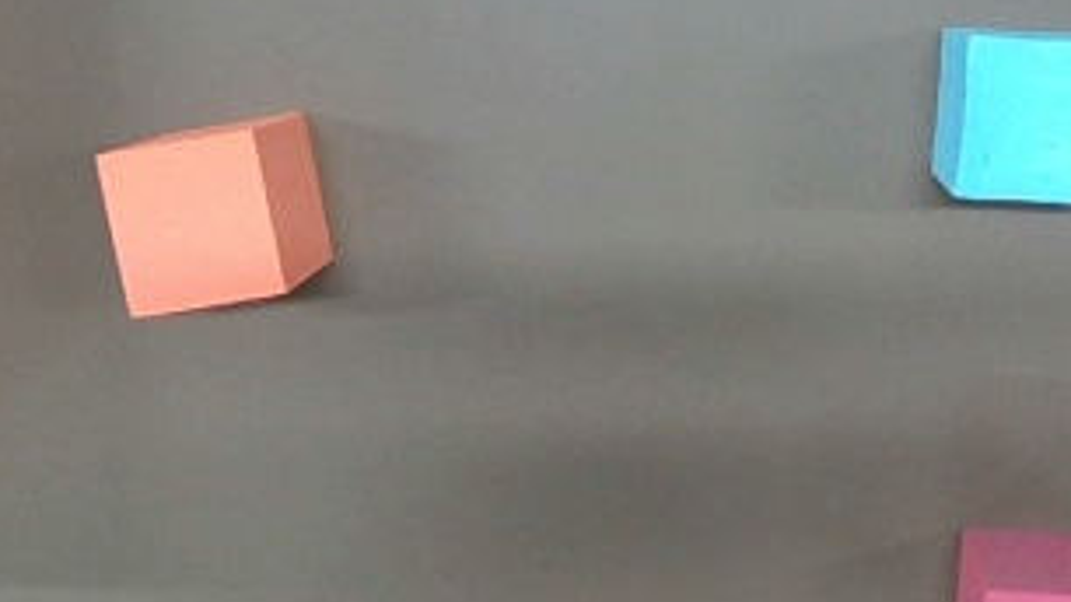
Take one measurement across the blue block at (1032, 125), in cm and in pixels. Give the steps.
Real size ≈ 6.0 cm
Endpoints: (1028, 201), (1039, 33)
Size in the image = sqrt((1039 - 1028)^2 + (201 - 33)^2) = 168 px
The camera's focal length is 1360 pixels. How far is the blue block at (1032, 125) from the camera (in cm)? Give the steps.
Distance from the camera = focal length * real size / size in the image = 1360 * 6.0 / 168 = 48.6 cm
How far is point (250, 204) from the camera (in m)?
0.491
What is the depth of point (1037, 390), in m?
0.558
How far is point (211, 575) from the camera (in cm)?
57.6
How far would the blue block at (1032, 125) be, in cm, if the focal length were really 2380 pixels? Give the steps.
Distance from the camera = focal length * real size / size in the image = 2380 * 6.0 / 168 = 85.0 cm
